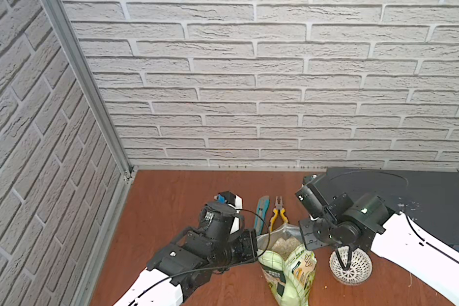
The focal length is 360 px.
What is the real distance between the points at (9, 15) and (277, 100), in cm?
64.7
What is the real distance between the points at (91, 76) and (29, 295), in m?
0.593
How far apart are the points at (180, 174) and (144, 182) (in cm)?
12.2
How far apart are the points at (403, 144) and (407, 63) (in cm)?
29.6
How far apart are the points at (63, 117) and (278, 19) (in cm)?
59.8
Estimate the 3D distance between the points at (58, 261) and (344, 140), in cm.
89.9
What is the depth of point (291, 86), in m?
1.028
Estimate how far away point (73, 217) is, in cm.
95.9
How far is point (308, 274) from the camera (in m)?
0.862
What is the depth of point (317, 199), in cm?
60.1
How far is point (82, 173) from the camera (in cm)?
100.0
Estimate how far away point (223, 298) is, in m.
0.936
